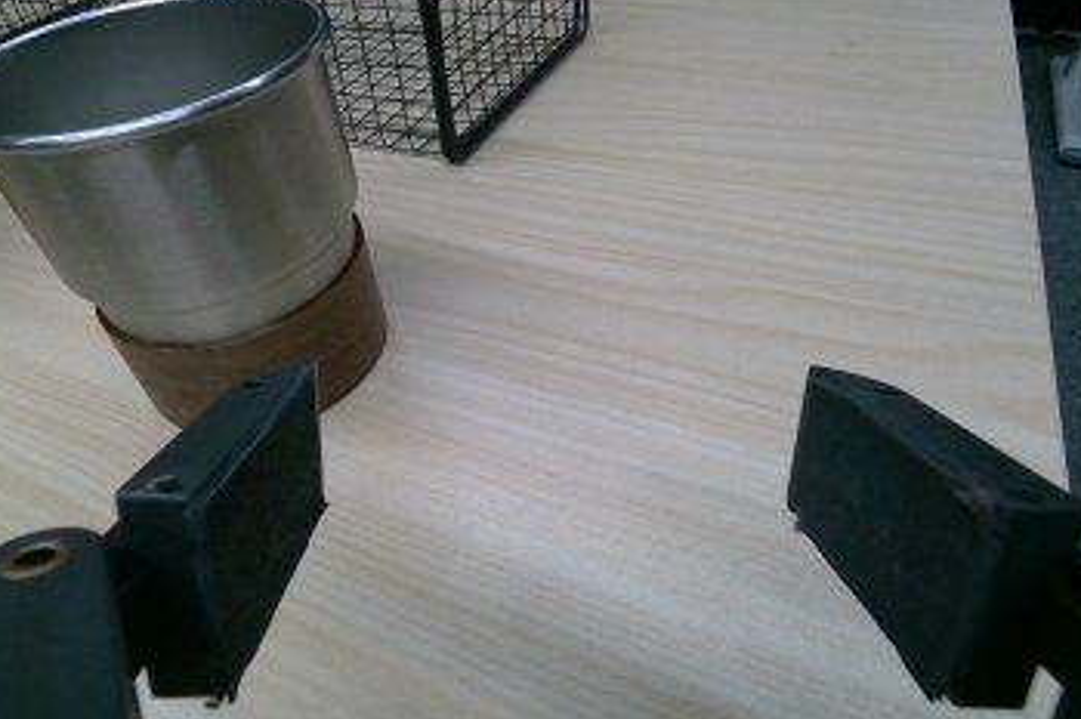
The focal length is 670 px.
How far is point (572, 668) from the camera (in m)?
0.124
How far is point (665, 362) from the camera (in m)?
0.177
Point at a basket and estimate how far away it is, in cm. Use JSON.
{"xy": [406, 78], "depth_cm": 32.5}
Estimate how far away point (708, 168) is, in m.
0.244
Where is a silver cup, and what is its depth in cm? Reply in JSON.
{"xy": [143, 118], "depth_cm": 11.2}
